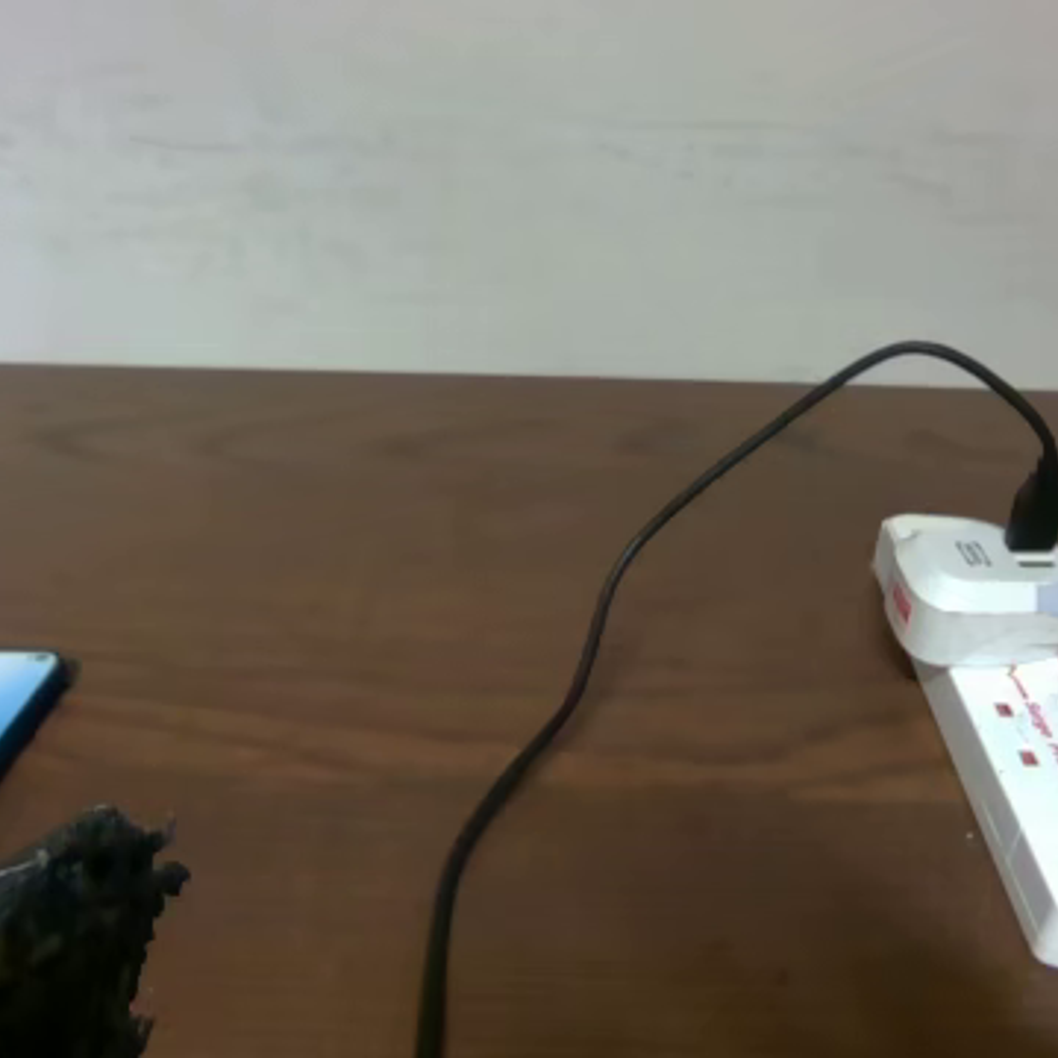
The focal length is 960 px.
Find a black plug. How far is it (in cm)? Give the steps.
Location: (1041, 501)
Endpoints: (1027, 552), (1052, 458)
Size in the image = √((1052 − 1027)² + (552 − 458)²) = 97 px
True size ≈ 3.4 cm
Distance from the camera = focal length × true size / size in the image = 960 × 3.4 / 97 = 33.6 cm
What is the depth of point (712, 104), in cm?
52.4
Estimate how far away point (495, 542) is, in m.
0.449
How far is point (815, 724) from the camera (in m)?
0.348
